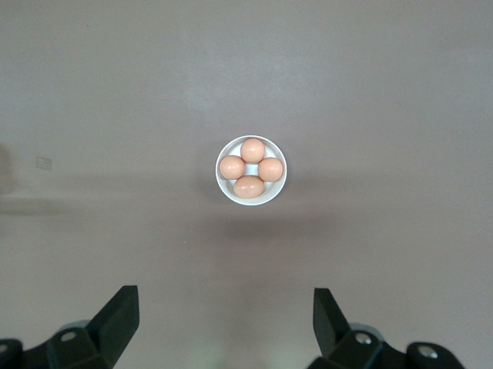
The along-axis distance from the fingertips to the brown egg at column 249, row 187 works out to 13.7 in.
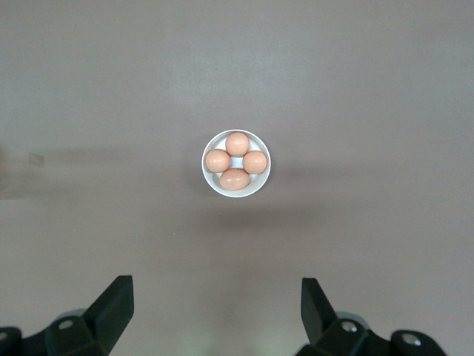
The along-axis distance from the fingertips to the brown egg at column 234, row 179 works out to 13.6 in.
